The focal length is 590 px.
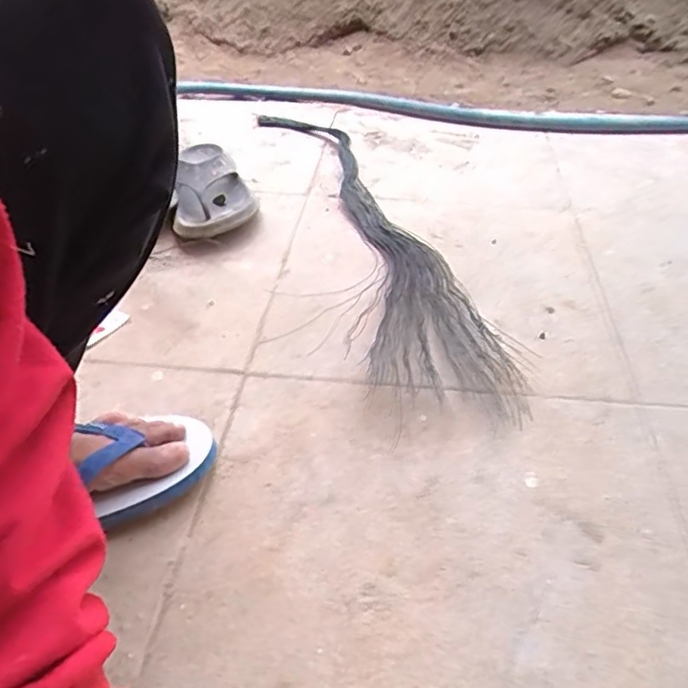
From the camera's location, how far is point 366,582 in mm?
449

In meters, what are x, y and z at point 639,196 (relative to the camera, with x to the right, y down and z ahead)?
(0.457, -0.229, 0.910)

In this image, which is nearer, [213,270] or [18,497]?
[18,497]

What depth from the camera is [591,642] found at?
16.20 inches

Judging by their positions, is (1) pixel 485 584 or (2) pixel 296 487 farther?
(2) pixel 296 487

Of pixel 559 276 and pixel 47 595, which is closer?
pixel 47 595

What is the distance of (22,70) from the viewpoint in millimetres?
349

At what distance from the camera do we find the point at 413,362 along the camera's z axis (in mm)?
600

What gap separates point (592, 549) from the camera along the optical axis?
18.27 inches

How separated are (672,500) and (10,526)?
48.7 cm

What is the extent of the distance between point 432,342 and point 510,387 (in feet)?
0.298

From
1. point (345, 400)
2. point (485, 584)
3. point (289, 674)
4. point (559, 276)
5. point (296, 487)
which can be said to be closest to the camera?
point (289, 674)

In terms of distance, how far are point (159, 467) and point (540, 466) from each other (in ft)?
1.090

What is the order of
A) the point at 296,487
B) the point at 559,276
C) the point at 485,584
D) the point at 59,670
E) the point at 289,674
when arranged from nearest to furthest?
1. the point at 59,670
2. the point at 289,674
3. the point at 485,584
4. the point at 296,487
5. the point at 559,276

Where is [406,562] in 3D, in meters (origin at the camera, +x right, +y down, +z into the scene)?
(0.049, 0.171, 0.459)

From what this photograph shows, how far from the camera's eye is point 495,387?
0.594 metres

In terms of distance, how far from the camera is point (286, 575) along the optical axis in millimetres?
455

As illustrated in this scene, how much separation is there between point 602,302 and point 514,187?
0.316 m

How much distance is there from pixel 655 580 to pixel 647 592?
1.3 cm

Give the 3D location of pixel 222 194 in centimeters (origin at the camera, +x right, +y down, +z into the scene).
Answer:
(-18.1, -22.3, 87.7)

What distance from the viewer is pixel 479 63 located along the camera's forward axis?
1423mm

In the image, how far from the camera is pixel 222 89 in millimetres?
1365

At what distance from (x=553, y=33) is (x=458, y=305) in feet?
4.236
